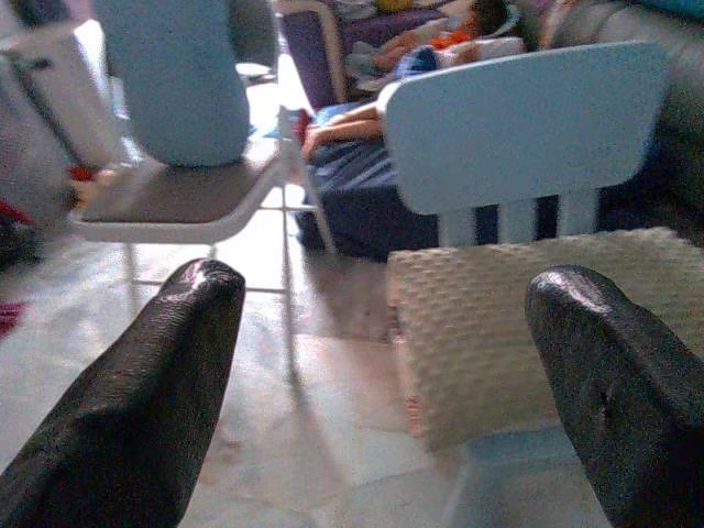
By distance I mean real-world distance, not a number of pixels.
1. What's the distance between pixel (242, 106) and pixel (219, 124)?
My estimate is 59 millimetres.
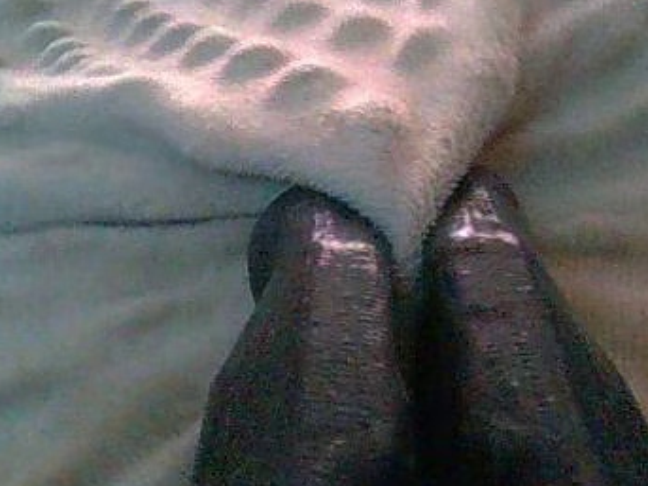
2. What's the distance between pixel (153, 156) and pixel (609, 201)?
My estimate is 66 millimetres.
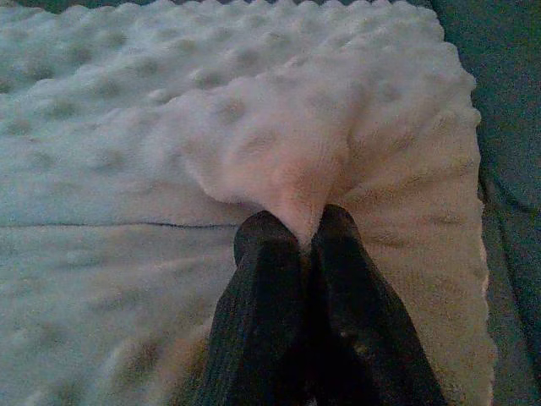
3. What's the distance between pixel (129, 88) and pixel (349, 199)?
My estimate is 105 millimetres.
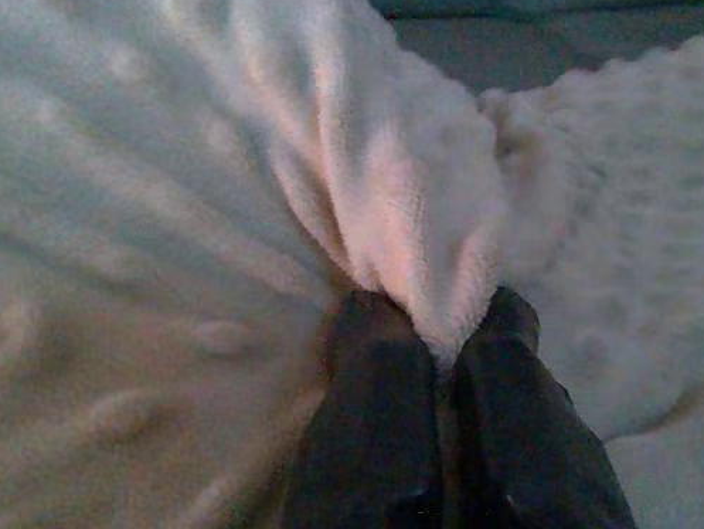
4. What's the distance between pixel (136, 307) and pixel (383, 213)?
My estimate is 41 millimetres.
